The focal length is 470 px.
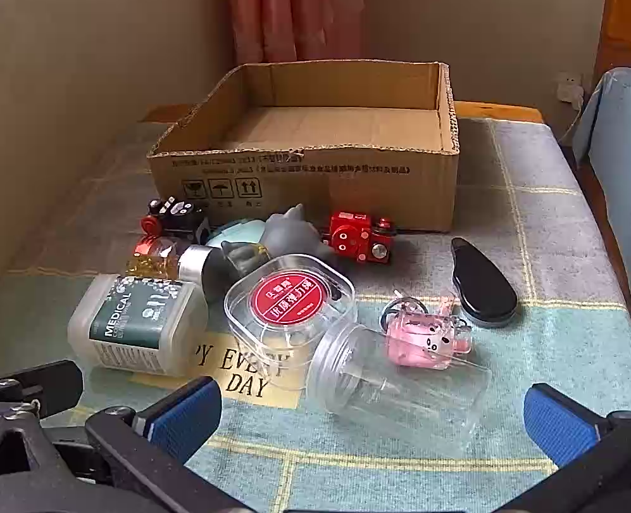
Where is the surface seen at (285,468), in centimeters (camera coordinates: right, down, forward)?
(-1.9, 11.7, 24.5)

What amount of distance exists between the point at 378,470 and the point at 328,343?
0.250 feet

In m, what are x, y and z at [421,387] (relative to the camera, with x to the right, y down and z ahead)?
(0.064, 0.080, 0.275)

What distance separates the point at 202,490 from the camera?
0.213 feet

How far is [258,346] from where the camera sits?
0.27 meters

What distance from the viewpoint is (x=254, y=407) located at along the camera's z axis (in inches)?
10.94

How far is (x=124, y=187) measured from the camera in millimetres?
492

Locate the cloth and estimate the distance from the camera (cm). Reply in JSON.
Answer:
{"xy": [554, 253], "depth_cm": 35.4}

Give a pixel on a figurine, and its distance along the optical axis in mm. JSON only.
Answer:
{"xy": [288, 234], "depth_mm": 341}

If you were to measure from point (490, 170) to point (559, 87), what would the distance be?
1168mm

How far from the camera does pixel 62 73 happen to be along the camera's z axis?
46.8 centimetres

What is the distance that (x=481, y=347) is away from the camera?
0.959ft

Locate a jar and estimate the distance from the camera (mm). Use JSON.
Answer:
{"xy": [396, 384], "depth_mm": 279}

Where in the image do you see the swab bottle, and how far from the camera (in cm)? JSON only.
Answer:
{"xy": [136, 325], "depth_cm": 28.3}

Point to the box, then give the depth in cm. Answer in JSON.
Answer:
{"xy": [321, 156], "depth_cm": 35.1}

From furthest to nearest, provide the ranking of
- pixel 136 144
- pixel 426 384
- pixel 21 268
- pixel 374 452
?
pixel 136 144 → pixel 21 268 → pixel 426 384 → pixel 374 452

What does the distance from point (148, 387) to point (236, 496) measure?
0.10 m

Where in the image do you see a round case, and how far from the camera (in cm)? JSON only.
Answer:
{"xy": [292, 306], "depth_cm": 28.6}

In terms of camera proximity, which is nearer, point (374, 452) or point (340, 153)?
point (374, 452)

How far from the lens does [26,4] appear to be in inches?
15.01

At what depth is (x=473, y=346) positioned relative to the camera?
29.4 cm

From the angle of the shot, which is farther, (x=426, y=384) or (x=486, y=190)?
(x=486, y=190)

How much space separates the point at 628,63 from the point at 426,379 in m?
1.29
